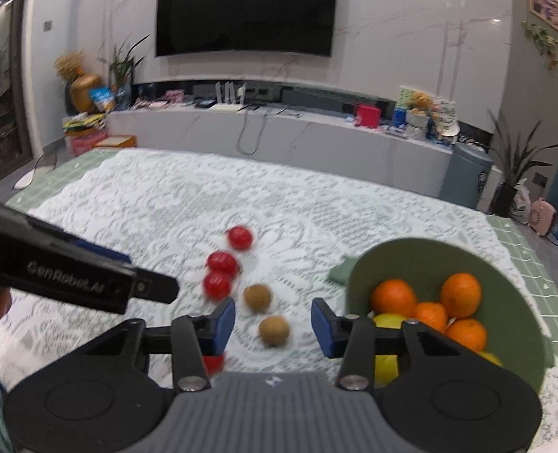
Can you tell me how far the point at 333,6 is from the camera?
1.201 metres

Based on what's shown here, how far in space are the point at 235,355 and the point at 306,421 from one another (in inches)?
7.88

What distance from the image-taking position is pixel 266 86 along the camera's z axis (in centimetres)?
166.4

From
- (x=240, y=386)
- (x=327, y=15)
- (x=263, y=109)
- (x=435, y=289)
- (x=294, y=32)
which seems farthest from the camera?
(x=263, y=109)

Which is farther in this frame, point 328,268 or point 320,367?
point 328,268

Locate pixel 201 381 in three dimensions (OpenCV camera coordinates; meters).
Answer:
(-0.018, 0.036, 0.055)

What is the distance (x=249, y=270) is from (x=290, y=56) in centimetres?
164.3

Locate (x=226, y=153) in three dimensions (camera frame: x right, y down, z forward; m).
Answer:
(-0.332, -0.464, 1.695)

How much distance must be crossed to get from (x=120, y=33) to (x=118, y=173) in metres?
1.985

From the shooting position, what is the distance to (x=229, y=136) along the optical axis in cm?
162.9

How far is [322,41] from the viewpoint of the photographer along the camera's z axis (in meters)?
1.348

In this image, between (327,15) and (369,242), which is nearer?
(369,242)

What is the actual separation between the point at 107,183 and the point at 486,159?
5.178ft

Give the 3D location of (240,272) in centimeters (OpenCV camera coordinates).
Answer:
(-4.3, 5.2, 30.8)

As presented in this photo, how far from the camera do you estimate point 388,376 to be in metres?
0.163

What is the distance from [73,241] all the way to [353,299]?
21.4cm

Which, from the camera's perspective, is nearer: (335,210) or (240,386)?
(240,386)

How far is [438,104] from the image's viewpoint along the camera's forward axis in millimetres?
1411

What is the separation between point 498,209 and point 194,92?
7.503ft

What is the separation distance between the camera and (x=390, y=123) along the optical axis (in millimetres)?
1595

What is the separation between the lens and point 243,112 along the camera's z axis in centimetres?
155.4

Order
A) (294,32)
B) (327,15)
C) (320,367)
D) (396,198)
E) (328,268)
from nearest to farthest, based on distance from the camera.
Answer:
1. (320,367)
2. (328,268)
3. (396,198)
4. (327,15)
5. (294,32)

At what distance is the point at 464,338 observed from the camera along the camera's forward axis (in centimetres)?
20.1
